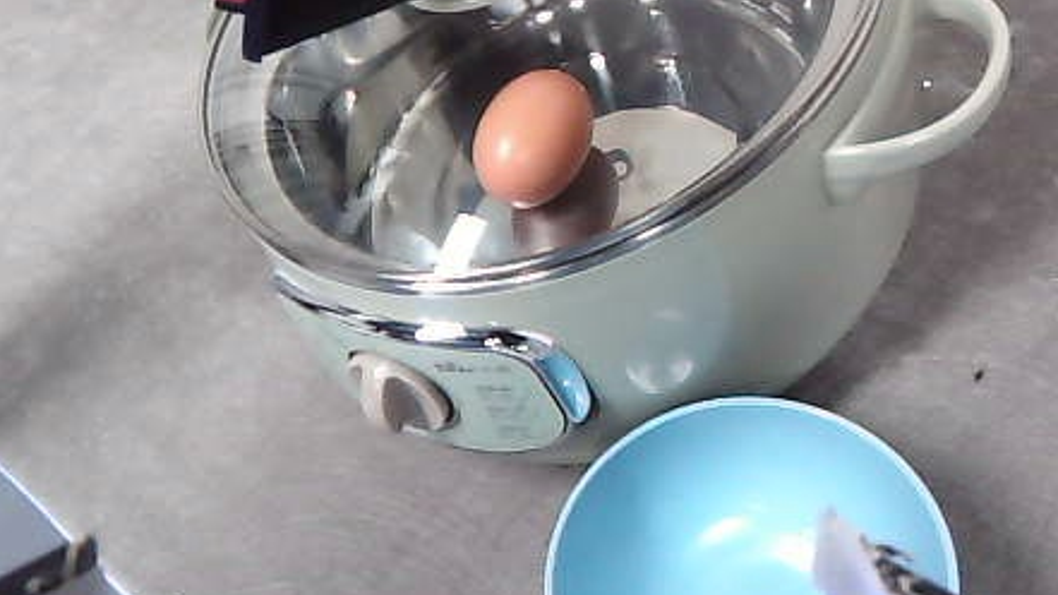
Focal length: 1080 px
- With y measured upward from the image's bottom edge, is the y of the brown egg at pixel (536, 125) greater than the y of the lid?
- no
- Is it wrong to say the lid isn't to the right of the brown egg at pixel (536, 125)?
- yes
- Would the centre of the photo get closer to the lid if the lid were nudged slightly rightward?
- no
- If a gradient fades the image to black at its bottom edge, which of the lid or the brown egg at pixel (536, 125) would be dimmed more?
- the brown egg
